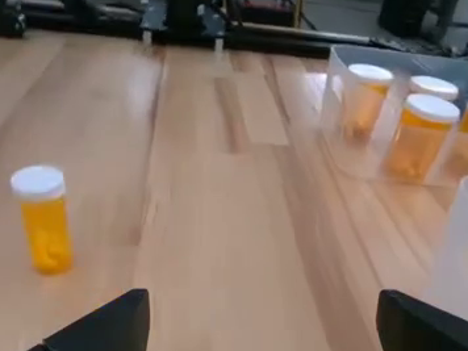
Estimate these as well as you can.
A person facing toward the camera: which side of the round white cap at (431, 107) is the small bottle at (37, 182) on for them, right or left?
Right
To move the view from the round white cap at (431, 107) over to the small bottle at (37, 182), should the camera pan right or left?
Left
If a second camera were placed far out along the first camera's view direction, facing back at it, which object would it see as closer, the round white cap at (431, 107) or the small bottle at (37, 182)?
The round white cap
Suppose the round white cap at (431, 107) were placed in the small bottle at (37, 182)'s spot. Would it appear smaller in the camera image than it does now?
No
